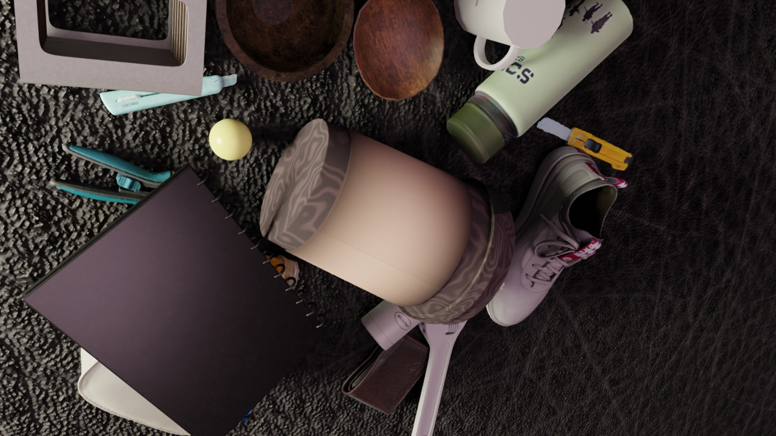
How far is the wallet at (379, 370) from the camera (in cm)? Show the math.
Edges: (414, 337), (362, 403)
Physical size ≈ 11.8 cm
Size in the image = sqrt((414 - 362)^2 + (403 - 337)^2) = 84 px
Focal length ≈ 560 px
Depth = focal length * physical size / size in the image = 560 * 11.8 / 84 = 78.7 cm
